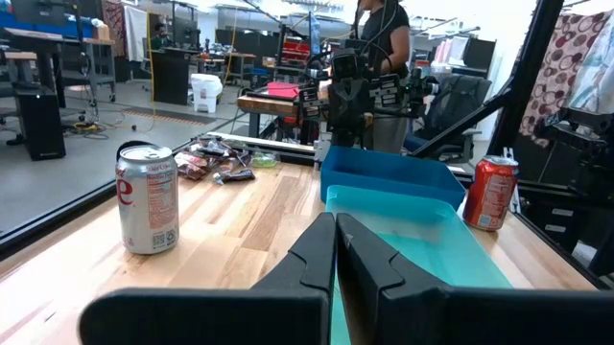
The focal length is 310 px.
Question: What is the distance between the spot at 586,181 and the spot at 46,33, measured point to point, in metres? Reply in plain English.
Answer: Going straight from the spot at 586,181 to the spot at 46,33 covers 4.882 m.

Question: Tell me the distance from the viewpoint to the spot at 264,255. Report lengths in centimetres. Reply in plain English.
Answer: Measured from the camera, the spot at 264,255 is 40.9 cm away.

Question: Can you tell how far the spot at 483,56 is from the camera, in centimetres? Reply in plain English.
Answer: The z-distance from the camera to the spot at 483,56 is 397.5 cm.

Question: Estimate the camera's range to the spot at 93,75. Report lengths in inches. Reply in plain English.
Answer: The spot at 93,75 has a depth from the camera of 174.7 in.

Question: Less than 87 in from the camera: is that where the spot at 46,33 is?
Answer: No.

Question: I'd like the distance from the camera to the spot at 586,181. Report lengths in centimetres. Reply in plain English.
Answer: In this image, the depth of the spot at 586,181 is roughly 74.2 cm.

